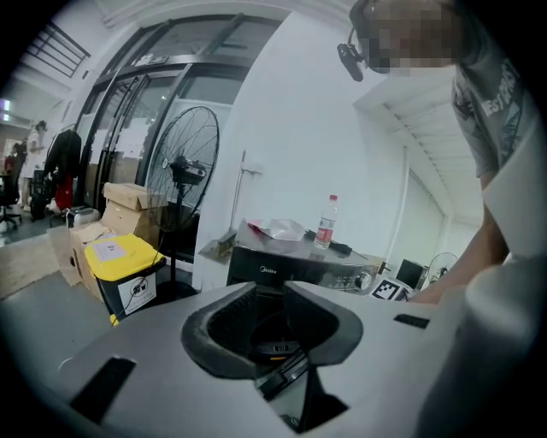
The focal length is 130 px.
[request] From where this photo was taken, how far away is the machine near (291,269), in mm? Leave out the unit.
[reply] 338
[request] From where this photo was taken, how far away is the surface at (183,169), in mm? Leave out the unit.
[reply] 653
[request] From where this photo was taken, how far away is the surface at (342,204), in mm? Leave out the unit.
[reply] 1159
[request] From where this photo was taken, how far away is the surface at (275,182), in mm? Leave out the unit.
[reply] 1032
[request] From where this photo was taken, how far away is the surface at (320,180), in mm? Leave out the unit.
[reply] 1088
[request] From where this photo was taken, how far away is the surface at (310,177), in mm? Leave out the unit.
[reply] 1070
